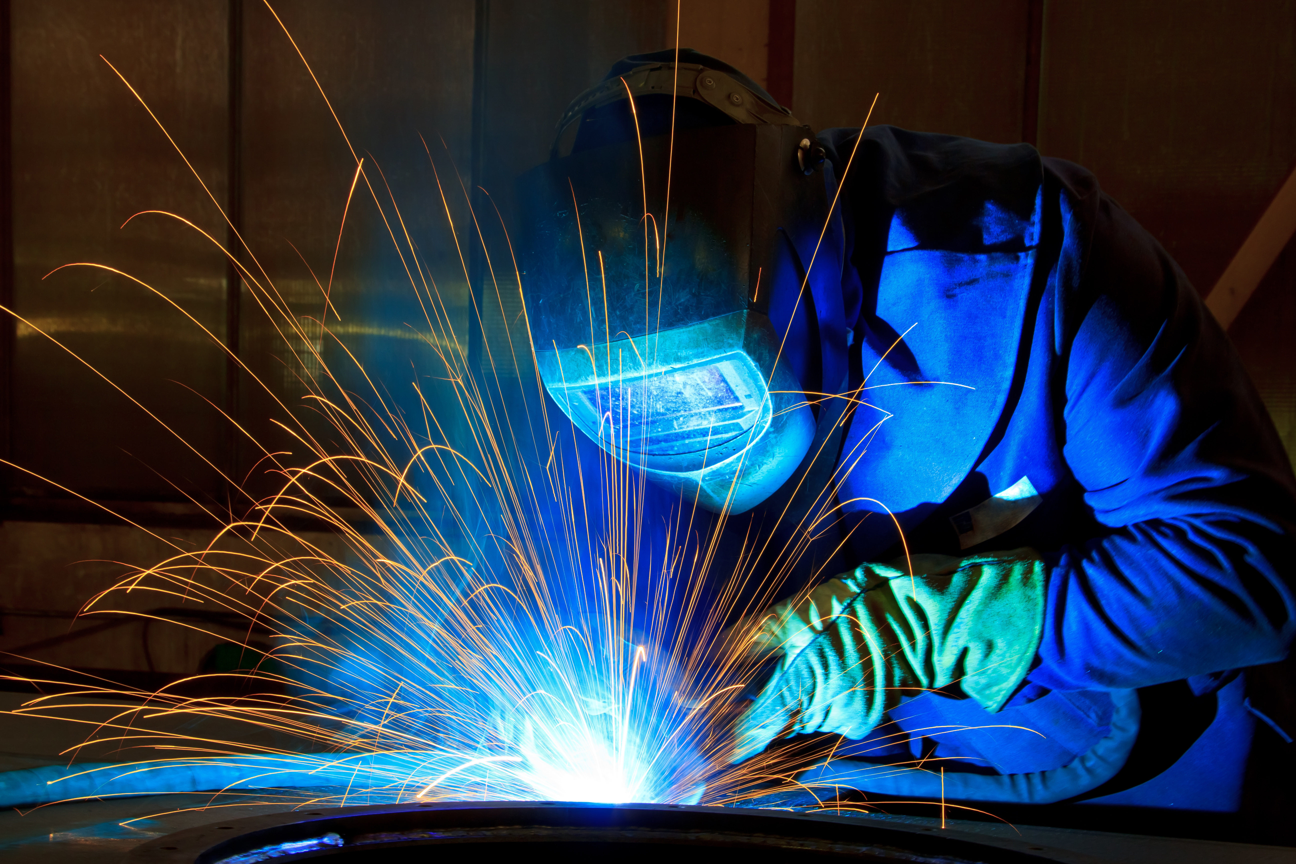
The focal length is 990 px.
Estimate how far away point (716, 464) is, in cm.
70.0
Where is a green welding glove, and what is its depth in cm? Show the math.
Pixel: (893, 643)
Opposite edges: (738, 720), (1043, 591)
Span in pixels = √((1043 − 738)² + (720 − 591)²) = 331 px
True span ≈ 24.3 cm
Distance from the camera = focal length × true span / span in pixels = 990 × 24.3 / 331 = 72.7 cm
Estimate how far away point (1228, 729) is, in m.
0.733
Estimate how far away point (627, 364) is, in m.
0.649
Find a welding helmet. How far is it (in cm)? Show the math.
Pixel: (681, 276)
Opposite edges: (649, 55), (712, 509)
Span in pixels = √((712 − 649)² + (509 − 55)²) = 458 px
True span ≈ 30.3 cm
Distance from the camera = focal length × true span / span in pixels = 990 × 30.3 / 458 = 65.5 cm
